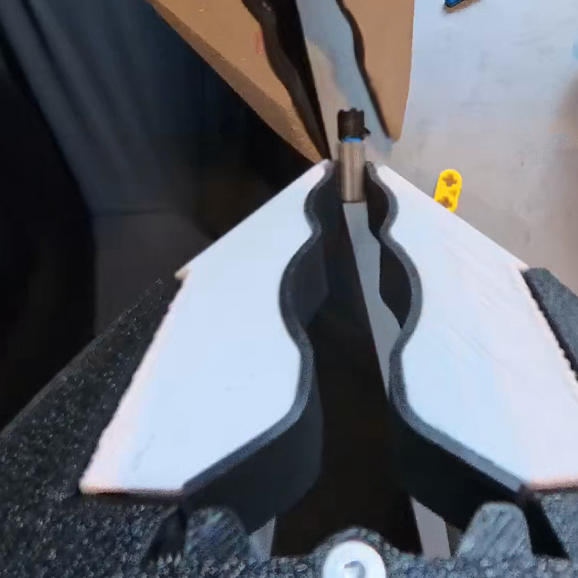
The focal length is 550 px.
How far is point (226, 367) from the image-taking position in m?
0.082

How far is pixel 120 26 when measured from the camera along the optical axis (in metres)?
0.325

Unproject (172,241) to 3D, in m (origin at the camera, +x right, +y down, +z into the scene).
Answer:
(-0.062, -0.030, 0.314)

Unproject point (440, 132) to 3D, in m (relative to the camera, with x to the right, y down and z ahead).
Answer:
(0.052, -0.054, 0.176)

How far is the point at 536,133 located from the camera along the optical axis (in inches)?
6.68

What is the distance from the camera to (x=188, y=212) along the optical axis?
1.094 feet

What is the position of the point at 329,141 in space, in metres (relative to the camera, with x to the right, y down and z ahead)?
(0.015, -0.053, 0.184)

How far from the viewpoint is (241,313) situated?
0.090m

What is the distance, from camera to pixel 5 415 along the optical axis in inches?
9.14

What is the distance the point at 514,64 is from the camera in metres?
0.174

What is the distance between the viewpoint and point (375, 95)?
139 mm

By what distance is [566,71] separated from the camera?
0.171 metres
